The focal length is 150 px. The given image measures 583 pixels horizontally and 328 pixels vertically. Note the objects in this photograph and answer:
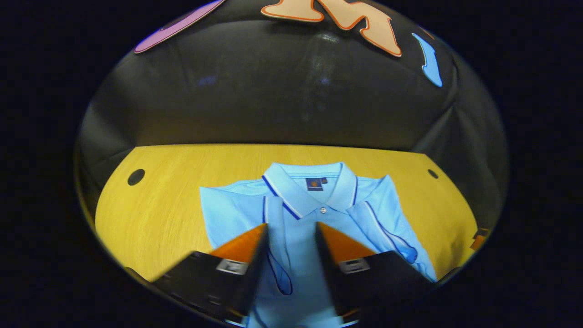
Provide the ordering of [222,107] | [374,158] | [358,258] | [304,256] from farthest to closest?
[374,158]
[222,107]
[304,256]
[358,258]

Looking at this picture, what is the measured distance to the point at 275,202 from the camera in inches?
7.35

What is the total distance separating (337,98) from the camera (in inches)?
10.22

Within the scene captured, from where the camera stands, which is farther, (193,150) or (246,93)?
(193,150)

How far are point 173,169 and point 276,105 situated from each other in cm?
24.6

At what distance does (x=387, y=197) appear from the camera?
20.1 cm

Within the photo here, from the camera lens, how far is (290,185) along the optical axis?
219 mm

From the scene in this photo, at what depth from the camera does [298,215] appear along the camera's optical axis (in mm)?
180

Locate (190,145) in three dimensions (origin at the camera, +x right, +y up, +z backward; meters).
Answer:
(-0.237, 0.055, -0.277)

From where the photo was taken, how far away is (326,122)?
0.987 feet

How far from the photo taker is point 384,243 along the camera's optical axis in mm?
127

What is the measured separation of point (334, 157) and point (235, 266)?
292mm

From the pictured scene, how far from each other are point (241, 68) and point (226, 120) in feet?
0.399

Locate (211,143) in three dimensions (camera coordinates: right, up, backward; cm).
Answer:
(-18.5, 6.0, -29.4)

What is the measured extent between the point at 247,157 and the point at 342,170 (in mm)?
180

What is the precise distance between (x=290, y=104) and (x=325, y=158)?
14.6cm

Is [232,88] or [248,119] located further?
[248,119]

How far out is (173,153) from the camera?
0.248 metres

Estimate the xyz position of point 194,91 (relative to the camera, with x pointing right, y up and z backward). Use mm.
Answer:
(-185, 161, -194)

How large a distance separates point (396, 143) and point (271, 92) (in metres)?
0.403

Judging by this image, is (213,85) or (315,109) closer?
(213,85)

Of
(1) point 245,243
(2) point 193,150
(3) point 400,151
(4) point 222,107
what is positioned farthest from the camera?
(3) point 400,151

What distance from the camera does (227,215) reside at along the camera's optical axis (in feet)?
0.496
